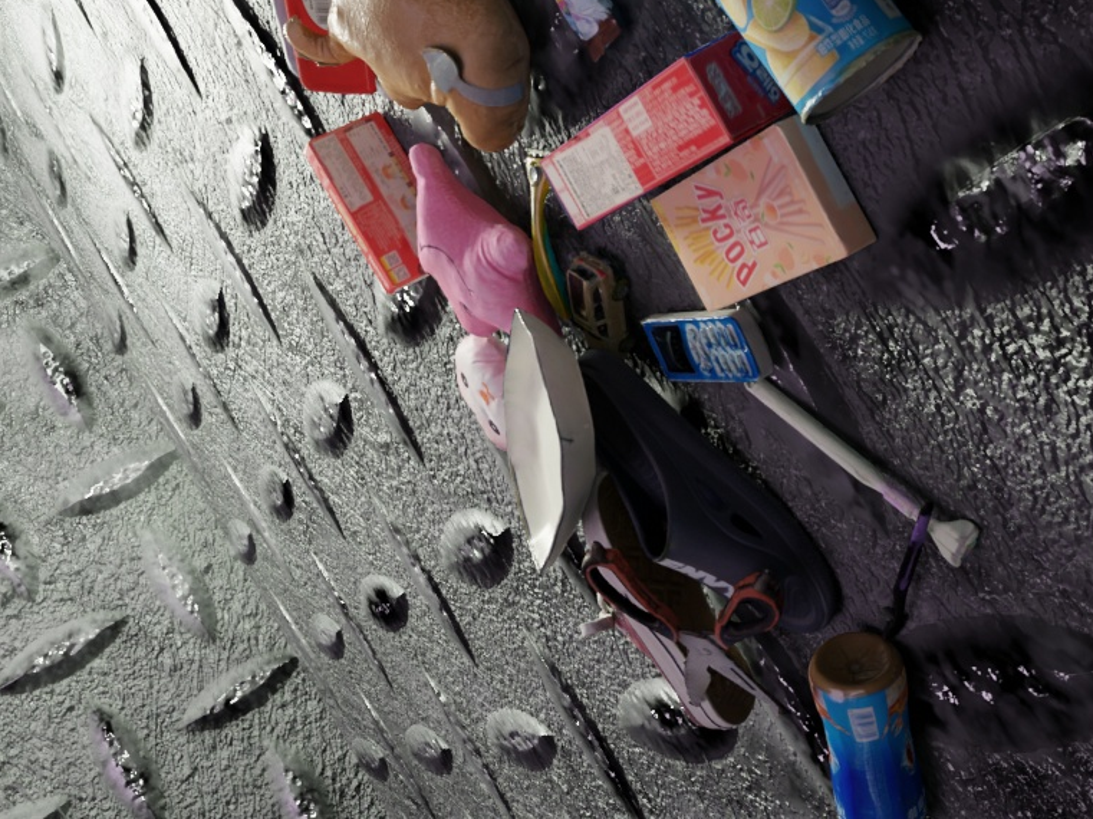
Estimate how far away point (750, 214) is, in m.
0.78
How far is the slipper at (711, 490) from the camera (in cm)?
97.0
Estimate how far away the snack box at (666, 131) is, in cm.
80.8
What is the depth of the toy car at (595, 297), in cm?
98.8
